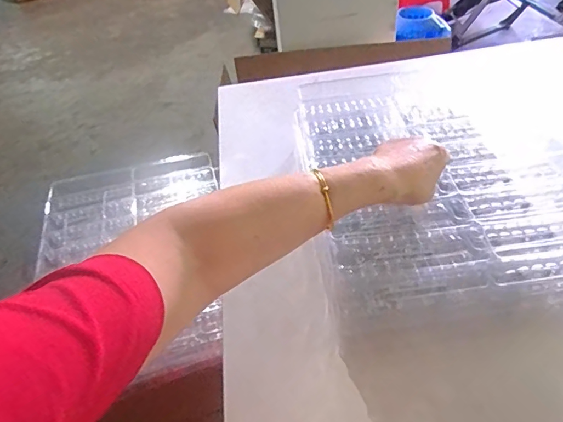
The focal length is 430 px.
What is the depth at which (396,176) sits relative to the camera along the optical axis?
17.35 inches

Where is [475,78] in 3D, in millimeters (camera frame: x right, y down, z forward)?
(355, -244, 788)

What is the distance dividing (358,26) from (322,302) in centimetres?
189.3

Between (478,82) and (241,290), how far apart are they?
57.3cm

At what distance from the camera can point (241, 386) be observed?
49.2 centimetres

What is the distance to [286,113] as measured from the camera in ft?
3.042

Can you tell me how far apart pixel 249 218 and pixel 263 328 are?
215 mm

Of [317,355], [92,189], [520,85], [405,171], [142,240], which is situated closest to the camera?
[142,240]

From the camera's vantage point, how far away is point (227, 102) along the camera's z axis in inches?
38.92

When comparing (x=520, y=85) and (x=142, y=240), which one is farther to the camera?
(x=520, y=85)

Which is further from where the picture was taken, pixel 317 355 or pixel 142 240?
pixel 317 355

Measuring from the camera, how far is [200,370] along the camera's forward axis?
725 mm

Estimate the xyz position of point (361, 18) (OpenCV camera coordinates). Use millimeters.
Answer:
(387, -930, 2095)

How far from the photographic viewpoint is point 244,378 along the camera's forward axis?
0.498 m

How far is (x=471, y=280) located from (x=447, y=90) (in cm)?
37.8

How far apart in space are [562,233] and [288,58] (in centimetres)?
178.3

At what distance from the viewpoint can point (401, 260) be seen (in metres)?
0.508

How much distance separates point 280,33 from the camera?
7.288 feet

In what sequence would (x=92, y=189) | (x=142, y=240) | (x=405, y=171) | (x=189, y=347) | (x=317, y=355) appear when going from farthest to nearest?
(x=92, y=189) > (x=189, y=347) > (x=317, y=355) > (x=405, y=171) > (x=142, y=240)

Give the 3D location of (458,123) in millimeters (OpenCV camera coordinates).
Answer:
(277, -138, 673)

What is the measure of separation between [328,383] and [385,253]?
0.165m

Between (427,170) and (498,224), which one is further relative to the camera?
(498,224)

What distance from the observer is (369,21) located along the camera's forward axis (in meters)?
2.099
